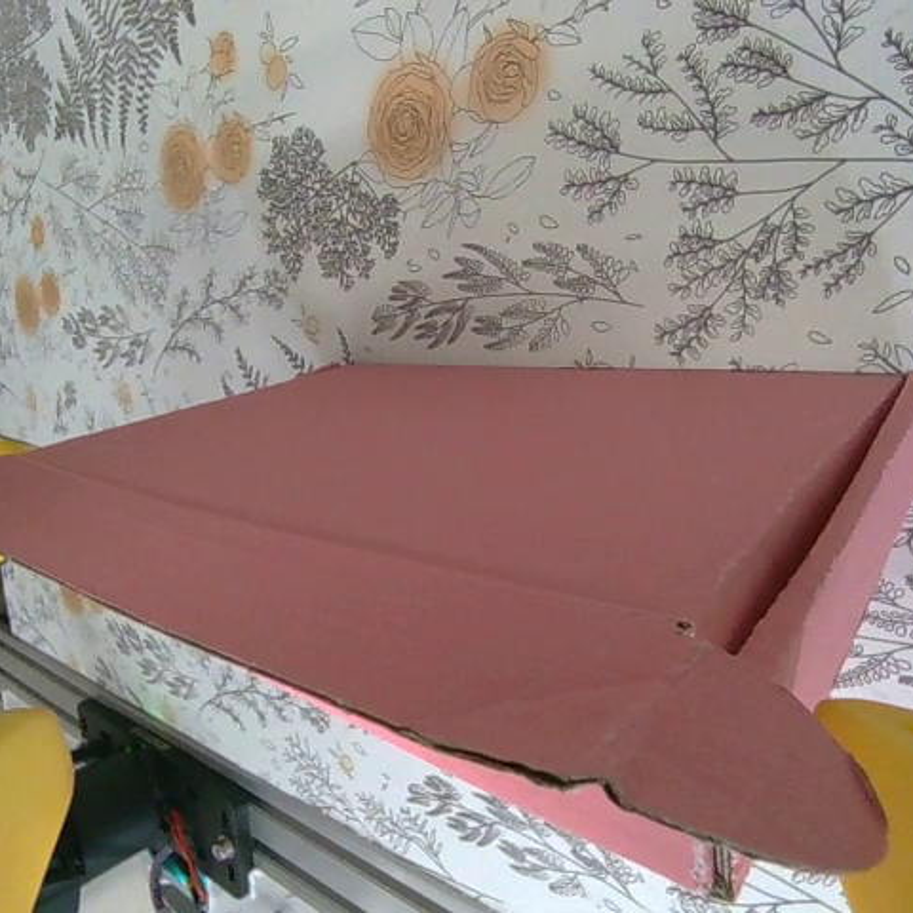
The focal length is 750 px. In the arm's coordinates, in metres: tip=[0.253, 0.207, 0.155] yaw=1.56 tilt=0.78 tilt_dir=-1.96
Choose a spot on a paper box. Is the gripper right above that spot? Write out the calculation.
Paper box: pixel (571, 581)
Where the gripper would land: (795, 512)
Error right in the image: about 0.008 m (measured in the arm's xy plane; from this camera angle, the point appears left of the landing spot)
Error up in the image: about 0.017 m (measured in the arm's xy plane; from this camera angle, the point appears below the landing spot)
Image right, in the arm's axes = (cos(yaw), sin(yaw)) = (cos(1.56), sin(1.56)) = (0.011, 1.000)
Image up, in the arm's axes = (-sin(yaw), cos(yaw)) = (-1.000, 0.011)
Move = error right * image right + error up * image up = 0.008 * (0.011, 1.000) + 0.017 * (-1.000, 0.011) = (-0.017, 0.008) m
Target = tip + move = (0.253, 0.207) + (-0.017, 0.008) = (0.236, 0.215) m
Distance to move = sqrt((-0.017)^2 + 0.008^2) = 0.019 m
Lined up (within 0.02 m)? 0.019 < 0.02, so yes
